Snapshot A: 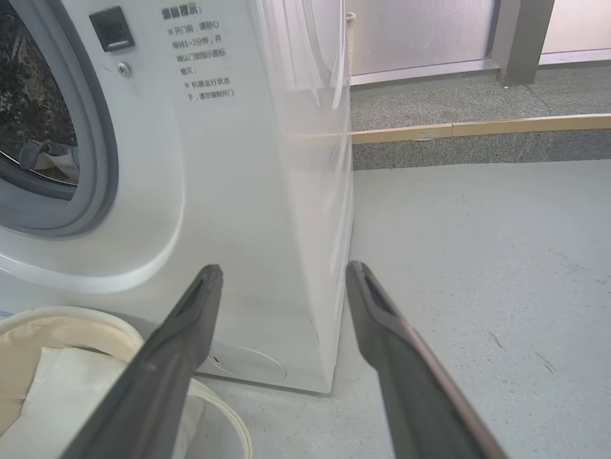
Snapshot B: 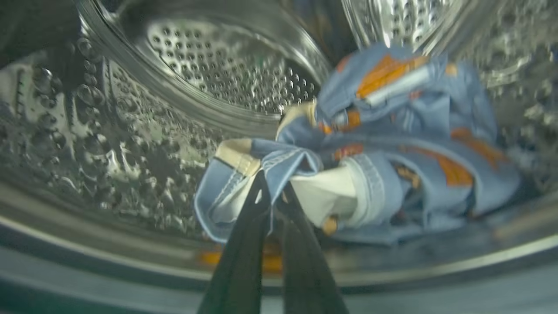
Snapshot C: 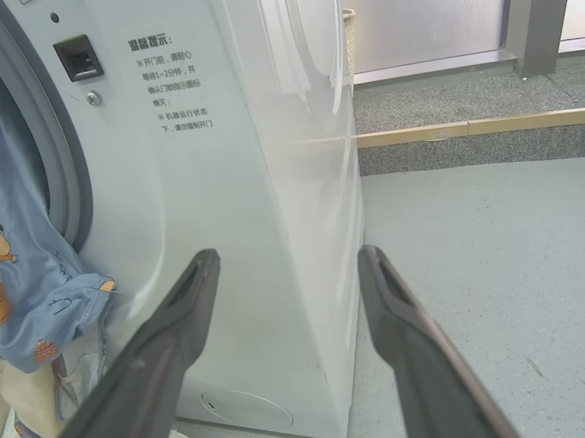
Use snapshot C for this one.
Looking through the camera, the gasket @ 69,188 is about 25.5 cm away.
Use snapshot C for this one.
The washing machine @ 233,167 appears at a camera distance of 19.5 cm.
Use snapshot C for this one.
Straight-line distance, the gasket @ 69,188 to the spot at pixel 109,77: 10.6 cm.
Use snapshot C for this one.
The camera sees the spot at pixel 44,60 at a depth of 19.4 cm.
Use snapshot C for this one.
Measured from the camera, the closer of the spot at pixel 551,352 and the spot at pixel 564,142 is the spot at pixel 551,352.
